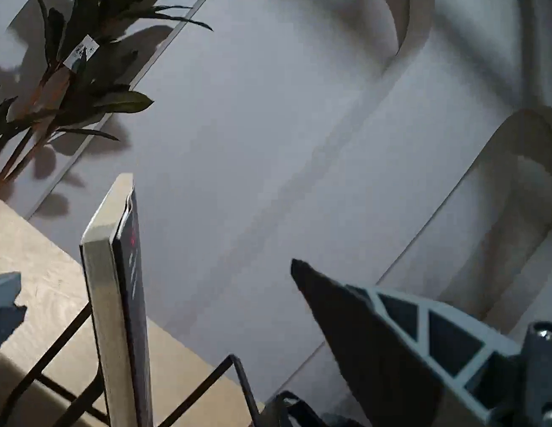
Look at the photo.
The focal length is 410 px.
> Guess how far the spot at (x=375, y=126) is from the lens.
1.69 m
> Is the camera more than 1 m away from the spot at (x=422, y=162)? (yes/no)
Yes
> Can you tell me whether the spot at (x=302, y=225) or the spot at (x=472, y=257) is closer to the camera?
The spot at (x=302, y=225)
> What is the depth value of the spot at (x=240, y=129)?
1.74 m
> Give me the range from the camera to the spot at (x=429, y=167).
1.79 m
> What is the distance between the camera and the spot at (x=436, y=24)?
1.67 m
